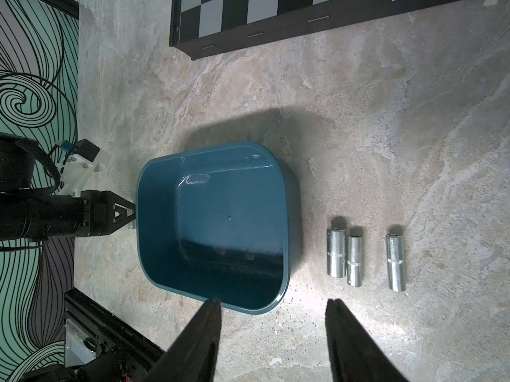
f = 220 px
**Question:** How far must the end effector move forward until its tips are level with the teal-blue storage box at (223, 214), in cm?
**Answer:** The approach depth from the fingertips to the teal-blue storage box at (223, 214) is about 19 centimeters.

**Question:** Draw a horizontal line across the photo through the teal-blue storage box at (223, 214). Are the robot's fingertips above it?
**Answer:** No.

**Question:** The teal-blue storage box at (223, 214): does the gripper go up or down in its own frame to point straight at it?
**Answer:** To aim directly at the teal-blue storage box at (223, 214), the end effector must shift, in its own frame, down.

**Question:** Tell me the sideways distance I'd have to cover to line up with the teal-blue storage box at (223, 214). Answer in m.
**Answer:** Taken left-right from the claw, the teal-blue storage box at (223, 214) is located 0.07 meters left.

